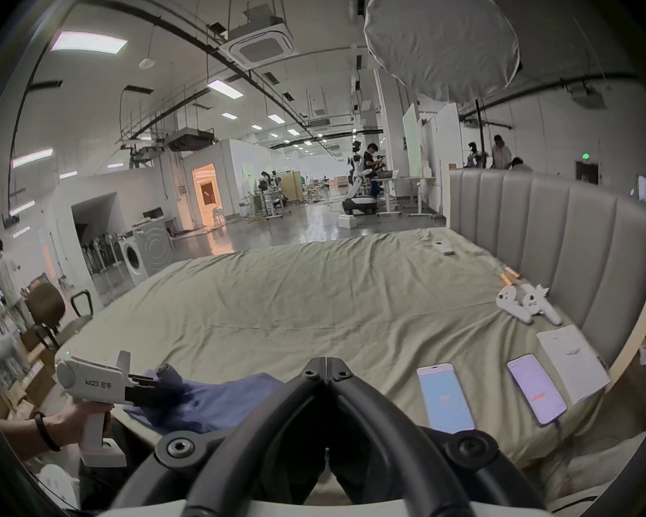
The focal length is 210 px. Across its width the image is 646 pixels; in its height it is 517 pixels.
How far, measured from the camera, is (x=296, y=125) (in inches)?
271.37

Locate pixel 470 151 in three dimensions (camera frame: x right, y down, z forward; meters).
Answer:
(3.519, -2.622, 3.860)

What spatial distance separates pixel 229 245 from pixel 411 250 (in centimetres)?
363.9

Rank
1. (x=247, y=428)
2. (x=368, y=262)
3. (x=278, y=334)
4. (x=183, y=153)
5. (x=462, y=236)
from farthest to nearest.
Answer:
(x=183, y=153)
(x=462, y=236)
(x=368, y=262)
(x=278, y=334)
(x=247, y=428)

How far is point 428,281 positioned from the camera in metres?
0.63

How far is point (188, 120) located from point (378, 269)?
332.18 inches

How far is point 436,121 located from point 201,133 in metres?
6.96

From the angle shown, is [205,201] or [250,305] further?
[205,201]

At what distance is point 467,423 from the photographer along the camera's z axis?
20.7 cm

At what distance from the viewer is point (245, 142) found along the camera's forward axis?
6966mm

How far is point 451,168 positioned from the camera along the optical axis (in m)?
0.99

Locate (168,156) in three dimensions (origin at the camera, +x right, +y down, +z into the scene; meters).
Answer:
(-5.614, -3.778, 5.789)

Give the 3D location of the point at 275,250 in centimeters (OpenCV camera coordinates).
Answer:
(-27.5, -4.5, 119.3)

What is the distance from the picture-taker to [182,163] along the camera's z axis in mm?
6426

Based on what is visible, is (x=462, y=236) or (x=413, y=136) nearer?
(x=462, y=236)

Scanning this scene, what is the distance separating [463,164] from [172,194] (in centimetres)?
835.3

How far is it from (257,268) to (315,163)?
7169 millimetres

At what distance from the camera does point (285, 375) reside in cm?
37.9

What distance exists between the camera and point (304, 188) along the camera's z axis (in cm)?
737.0

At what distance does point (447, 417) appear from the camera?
0.756 feet

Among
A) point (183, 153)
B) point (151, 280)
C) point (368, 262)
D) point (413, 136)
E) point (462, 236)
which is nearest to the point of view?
point (368, 262)

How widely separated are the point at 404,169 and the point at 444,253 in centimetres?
541.9

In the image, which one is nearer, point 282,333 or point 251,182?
point 282,333
